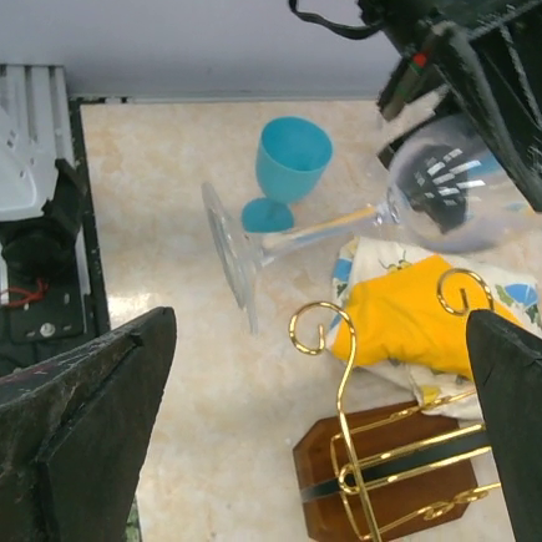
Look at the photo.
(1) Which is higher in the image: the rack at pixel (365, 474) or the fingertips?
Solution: The fingertips.
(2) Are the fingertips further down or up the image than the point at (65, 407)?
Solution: Up.
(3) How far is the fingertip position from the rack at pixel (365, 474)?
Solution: Roughly 225mm.
